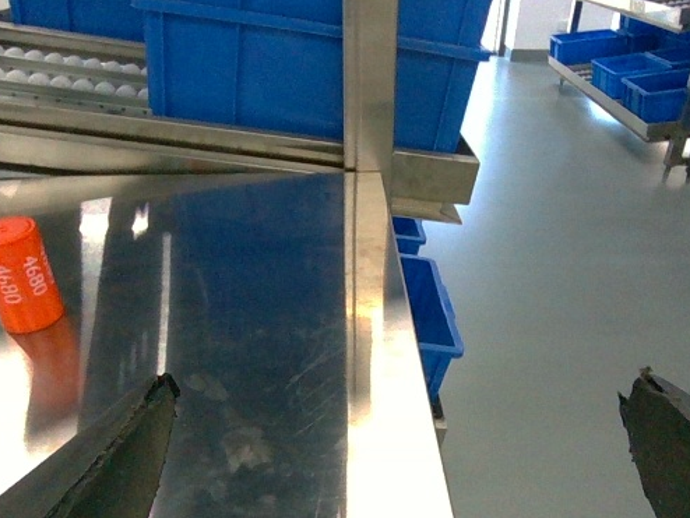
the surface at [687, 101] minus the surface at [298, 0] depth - 1980 millimeters
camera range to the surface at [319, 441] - 351 millimeters
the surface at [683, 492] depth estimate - 83 millimeters
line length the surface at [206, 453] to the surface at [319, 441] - 70 millimeters
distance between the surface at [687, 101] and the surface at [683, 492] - 3179 millimeters
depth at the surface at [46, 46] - 1116 millimeters
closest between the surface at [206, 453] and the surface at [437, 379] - the surface at [206, 453]
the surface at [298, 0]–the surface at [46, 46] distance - 671 millimeters
